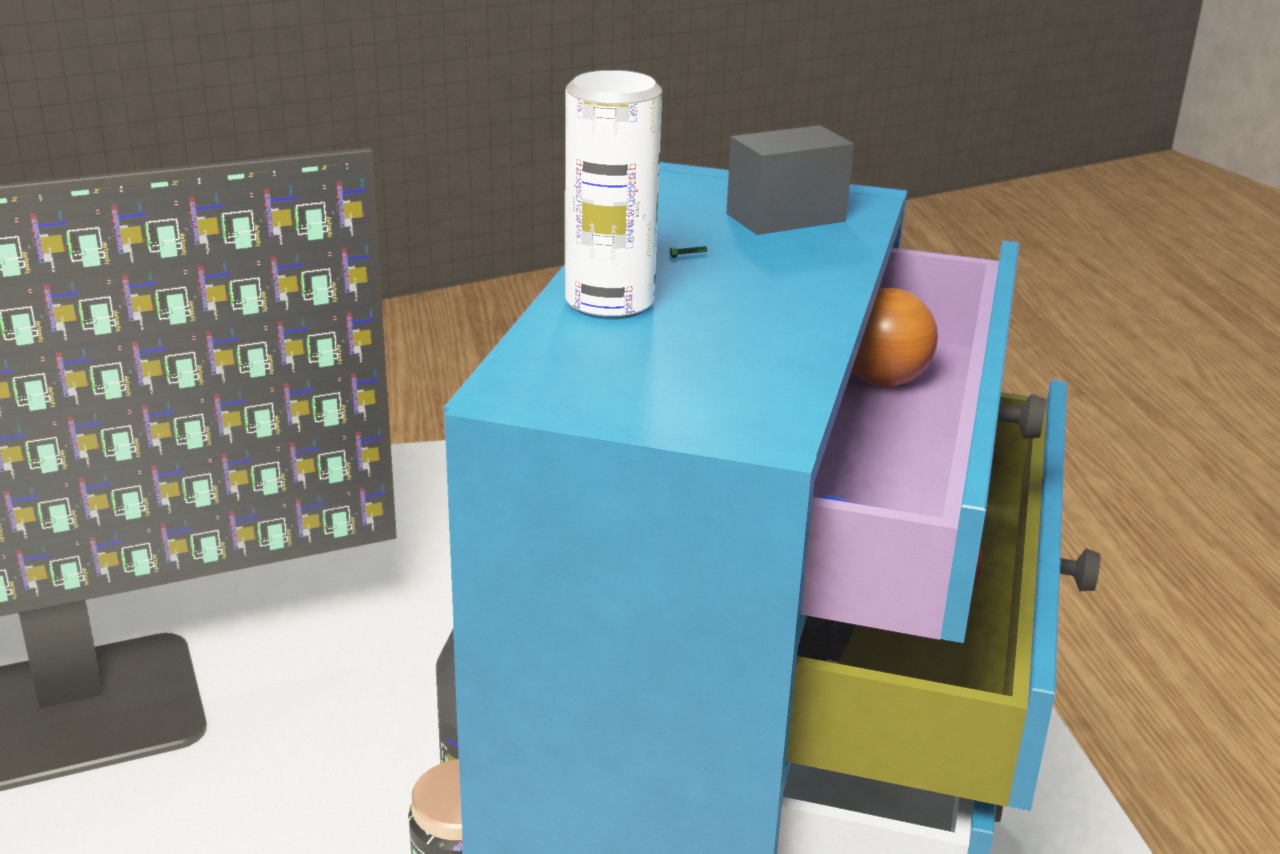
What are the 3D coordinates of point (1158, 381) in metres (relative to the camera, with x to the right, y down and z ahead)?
(1.200, -0.105, 3.379)

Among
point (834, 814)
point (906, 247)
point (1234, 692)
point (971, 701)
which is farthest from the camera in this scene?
point (906, 247)

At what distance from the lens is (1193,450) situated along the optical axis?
121.87 inches

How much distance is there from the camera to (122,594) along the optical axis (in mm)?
1493

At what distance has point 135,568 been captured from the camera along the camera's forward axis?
4.208ft

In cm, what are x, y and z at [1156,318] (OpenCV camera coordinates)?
(130.6, -27.4, 369.1)

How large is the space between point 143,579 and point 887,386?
0.692m

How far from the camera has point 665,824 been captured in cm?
83.5

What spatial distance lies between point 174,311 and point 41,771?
0.415 m

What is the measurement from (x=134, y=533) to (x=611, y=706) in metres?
0.629

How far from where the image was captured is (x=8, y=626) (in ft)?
4.729

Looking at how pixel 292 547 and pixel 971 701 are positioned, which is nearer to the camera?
pixel 971 701

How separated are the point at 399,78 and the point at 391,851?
2.544 metres

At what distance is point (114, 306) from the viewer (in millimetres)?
1168

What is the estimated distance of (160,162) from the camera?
3231 mm

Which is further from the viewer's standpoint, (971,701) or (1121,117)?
(1121,117)

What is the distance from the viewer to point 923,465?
91.2cm

